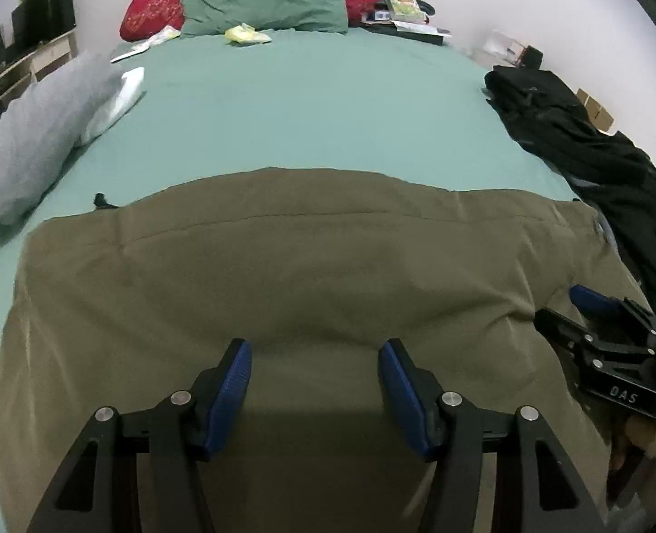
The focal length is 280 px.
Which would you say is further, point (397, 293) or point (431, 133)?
point (431, 133)

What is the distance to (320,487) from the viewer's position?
0.271 feet

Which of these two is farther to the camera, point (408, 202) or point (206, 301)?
point (408, 202)

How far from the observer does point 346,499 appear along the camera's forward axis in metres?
0.080

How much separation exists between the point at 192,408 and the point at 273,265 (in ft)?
0.250

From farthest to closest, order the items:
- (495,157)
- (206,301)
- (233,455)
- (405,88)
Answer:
(405,88) → (495,157) → (206,301) → (233,455)

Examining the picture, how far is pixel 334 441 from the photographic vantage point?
94 millimetres

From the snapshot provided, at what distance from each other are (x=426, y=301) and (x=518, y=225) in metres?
0.099

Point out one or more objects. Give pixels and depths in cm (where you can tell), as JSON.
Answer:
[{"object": "green bed sheet", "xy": [319, 110], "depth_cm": 32.3}, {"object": "grey folded cloth", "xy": [34, 146]}, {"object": "large olive-brown garment", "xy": [301, 264], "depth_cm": 12.9}]

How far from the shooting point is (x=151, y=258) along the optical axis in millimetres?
130

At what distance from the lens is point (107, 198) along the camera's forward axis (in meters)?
0.212

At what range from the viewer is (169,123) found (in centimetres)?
29.0

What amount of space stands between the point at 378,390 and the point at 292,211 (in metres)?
0.099

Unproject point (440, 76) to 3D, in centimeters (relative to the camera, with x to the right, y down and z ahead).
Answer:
(27.5, -45.5, 51.9)

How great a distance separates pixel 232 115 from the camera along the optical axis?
0.302 meters

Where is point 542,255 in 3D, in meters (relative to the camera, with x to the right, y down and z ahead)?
(0.146, -0.008, 0.149)

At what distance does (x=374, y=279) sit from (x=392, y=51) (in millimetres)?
802

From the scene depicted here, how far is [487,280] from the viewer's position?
134mm
